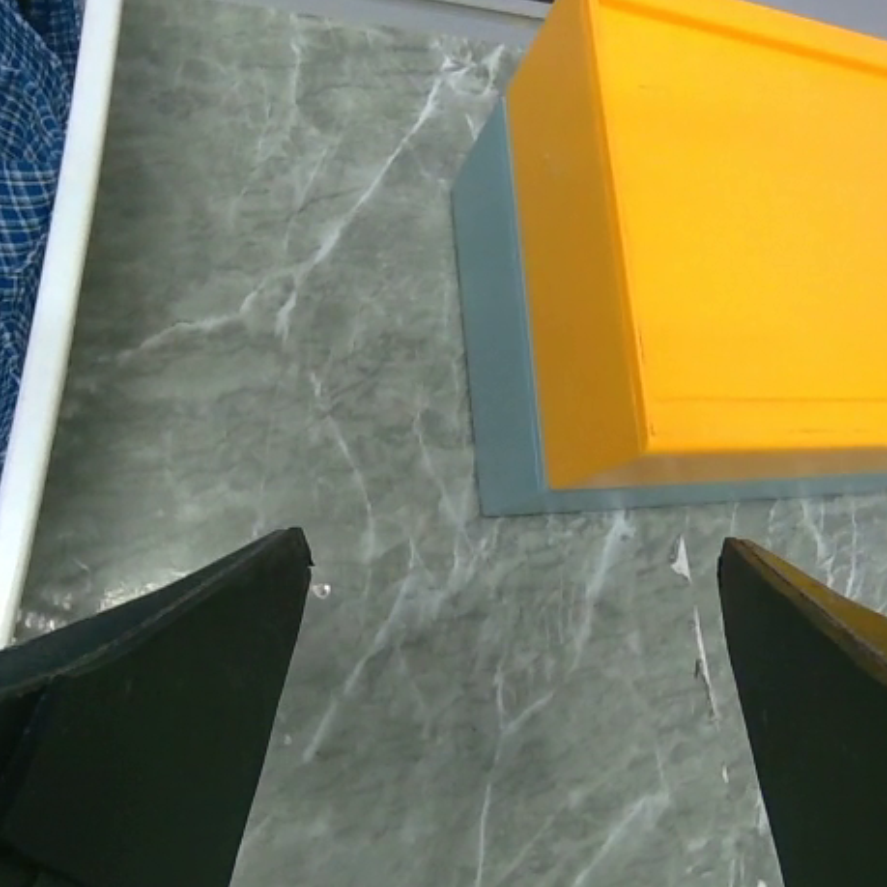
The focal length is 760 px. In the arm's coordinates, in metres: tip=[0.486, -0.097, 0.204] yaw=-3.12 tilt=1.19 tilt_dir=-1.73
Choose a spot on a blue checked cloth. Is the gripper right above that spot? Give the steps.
Blue checked cloth: pixel (0, 51)
Where the gripper would land: (350, 613)
Gap right in the image: about -0.138 m
Gap up in the image: about 0.170 m
Image right, in the arm's axes = (cos(yaw), sin(yaw)) = (cos(-3.12), sin(-3.12)) = (-1.000, -0.022)
Image up, in the arm's axes = (-sin(yaw), cos(yaw)) = (0.022, -1.000)
Move = gap right * image right + gap up * image up = -0.138 * (-1.000, -0.022) + 0.170 * (0.022, -1.000) = (0.142, -0.167) m
New position = tip + move = (0.486, -0.097) + (0.142, -0.167) = (0.628, -0.264) m
Distance to move = sqrt(0.142^2 + (-0.167)^2) = 0.219 m
Lined up (within 0.02 m)? 0.219 >= 0.02, so no
